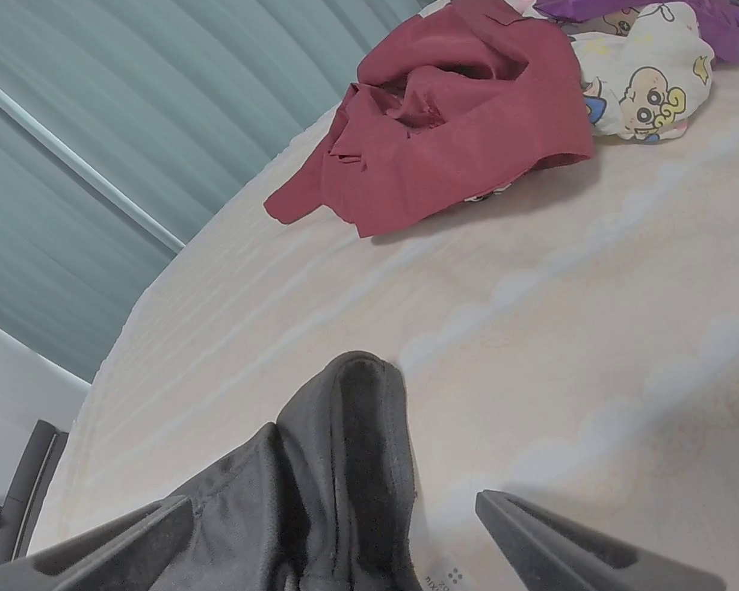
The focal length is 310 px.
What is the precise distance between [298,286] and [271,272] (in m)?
0.08

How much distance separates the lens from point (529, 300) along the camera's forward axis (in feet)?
0.47

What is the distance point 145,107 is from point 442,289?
1.62m

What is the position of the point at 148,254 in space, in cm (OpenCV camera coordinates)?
(-119.7, -26.2, 146.4)

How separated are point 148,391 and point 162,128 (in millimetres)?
1359

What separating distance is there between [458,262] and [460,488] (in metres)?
0.12

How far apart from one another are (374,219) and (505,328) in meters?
0.12

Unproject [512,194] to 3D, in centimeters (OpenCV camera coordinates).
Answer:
(9.1, -6.5, 19.2)

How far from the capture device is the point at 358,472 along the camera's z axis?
11.4cm

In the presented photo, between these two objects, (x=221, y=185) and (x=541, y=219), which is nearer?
(x=541, y=219)

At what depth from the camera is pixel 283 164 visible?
0.80 m

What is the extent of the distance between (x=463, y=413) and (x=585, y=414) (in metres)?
0.05

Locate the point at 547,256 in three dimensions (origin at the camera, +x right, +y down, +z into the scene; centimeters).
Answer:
(9.0, -2.1, 15.0)

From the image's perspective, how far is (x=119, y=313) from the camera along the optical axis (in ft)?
5.24

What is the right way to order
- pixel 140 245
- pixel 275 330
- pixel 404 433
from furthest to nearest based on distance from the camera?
pixel 140 245 → pixel 275 330 → pixel 404 433

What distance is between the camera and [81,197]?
1.19 metres

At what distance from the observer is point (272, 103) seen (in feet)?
4.10

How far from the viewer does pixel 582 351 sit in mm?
113

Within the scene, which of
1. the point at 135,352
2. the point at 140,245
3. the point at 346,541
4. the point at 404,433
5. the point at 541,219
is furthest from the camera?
the point at 140,245

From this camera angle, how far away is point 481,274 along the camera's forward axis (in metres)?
0.17

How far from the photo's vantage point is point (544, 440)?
101 millimetres

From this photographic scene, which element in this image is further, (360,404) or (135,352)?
(135,352)
